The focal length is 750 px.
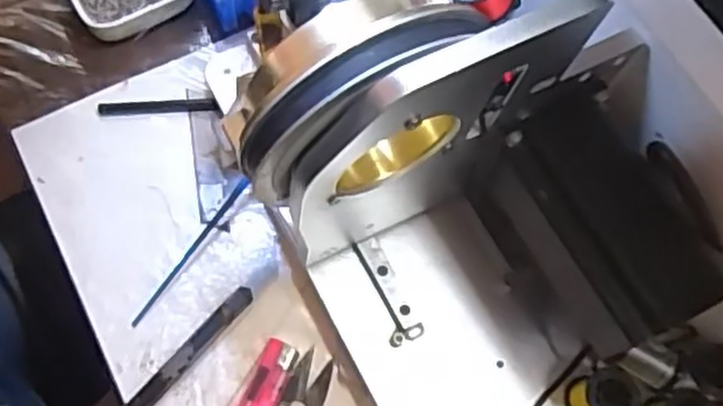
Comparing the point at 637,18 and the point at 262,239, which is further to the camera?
the point at 262,239

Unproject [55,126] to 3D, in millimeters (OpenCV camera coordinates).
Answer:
(-201, -50, 470)

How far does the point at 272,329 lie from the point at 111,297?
0.098 metres

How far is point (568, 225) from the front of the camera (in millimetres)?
360

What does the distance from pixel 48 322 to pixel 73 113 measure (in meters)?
0.193

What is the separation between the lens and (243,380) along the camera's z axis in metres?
0.432

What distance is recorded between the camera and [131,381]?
16.65 inches

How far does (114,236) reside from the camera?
452mm

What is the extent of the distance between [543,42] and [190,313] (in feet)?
0.860

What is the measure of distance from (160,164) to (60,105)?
3.14 inches

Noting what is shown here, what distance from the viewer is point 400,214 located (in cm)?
44.0

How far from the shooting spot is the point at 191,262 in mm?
450

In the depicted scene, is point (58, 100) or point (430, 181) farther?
point (58, 100)

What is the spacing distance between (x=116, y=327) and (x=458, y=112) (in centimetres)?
24.5

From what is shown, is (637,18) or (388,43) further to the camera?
(637,18)

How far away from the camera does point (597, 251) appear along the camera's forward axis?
355 millimetres

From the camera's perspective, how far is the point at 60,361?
571mm

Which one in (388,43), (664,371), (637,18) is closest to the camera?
(388,43)

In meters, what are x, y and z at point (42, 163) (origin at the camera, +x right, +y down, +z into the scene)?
(-0.206, -0.025, 0.464)

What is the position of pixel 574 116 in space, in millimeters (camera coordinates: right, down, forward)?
(103, -42, 376)

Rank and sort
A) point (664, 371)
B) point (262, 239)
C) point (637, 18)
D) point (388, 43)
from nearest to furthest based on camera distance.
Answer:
point (388, 43) < point (637, 18) < point (664, 371) < point (262, 239)

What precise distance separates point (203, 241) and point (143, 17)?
15.7 cm

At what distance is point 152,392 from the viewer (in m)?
0.416
